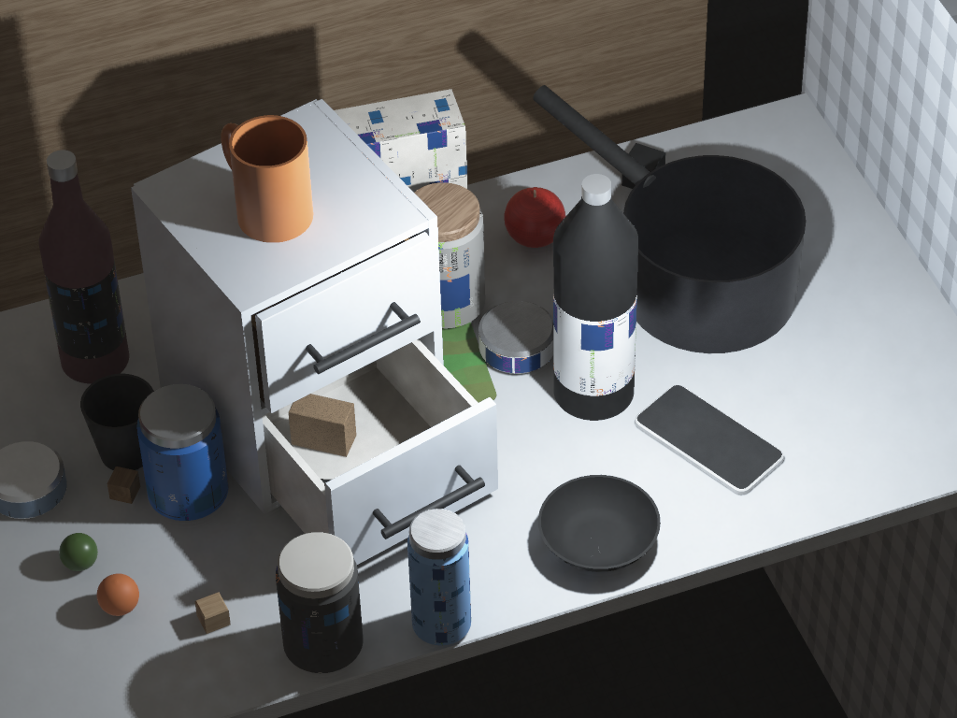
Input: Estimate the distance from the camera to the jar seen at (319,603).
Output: About 9.3 feet.
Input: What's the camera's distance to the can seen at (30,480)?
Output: About 10.0 feet.
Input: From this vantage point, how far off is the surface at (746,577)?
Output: About 13.7 feet.
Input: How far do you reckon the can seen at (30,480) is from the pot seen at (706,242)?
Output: About 2.7 feet.
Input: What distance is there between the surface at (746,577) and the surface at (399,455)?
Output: About 4.4 feet.
